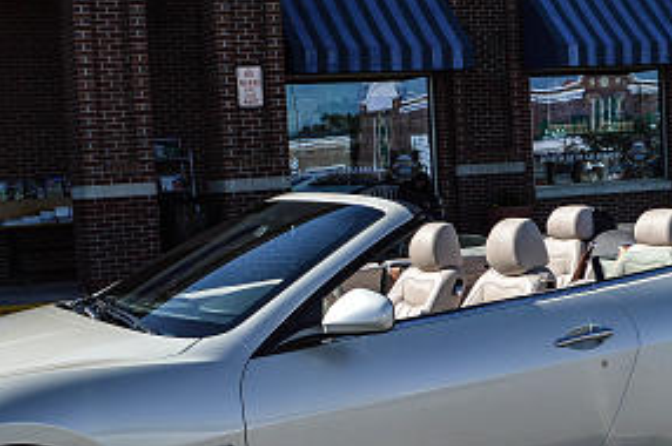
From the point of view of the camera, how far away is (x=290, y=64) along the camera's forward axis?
17.7 m

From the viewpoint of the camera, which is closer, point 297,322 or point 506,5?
point 297,322

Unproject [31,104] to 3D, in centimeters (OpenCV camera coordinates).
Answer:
(-400, -156, 1779)

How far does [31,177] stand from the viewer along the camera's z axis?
17.8 metres

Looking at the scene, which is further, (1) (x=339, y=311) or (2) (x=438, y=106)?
(2) (x=438, y=106)

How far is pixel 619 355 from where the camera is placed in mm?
4911

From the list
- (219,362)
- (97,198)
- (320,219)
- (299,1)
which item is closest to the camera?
(219,362)

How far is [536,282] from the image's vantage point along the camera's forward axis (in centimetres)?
519

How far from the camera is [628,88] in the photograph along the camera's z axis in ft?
69.6

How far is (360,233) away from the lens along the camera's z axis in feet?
16.0

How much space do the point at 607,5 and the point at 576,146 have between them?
7.01 feet

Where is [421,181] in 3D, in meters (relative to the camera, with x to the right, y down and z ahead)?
(1.20, -0.57, 19.16)

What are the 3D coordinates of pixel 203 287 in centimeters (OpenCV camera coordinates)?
(-49, 24, 499)

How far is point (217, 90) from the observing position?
16208 millimetres

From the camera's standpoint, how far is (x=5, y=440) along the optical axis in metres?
3.99

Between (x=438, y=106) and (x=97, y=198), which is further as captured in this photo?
(x=438, y=106)

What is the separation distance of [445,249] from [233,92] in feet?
36.8

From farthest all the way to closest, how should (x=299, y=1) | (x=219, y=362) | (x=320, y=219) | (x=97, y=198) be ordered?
(x=299, y=1)
(x=97, y=198)
(x=320, y=219)
(x=219, y=362)

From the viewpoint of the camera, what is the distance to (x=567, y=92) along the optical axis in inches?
821

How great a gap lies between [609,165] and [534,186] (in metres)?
1.47

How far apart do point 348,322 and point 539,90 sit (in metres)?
16.6

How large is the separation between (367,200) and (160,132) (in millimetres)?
13116

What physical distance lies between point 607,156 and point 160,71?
7270 mm
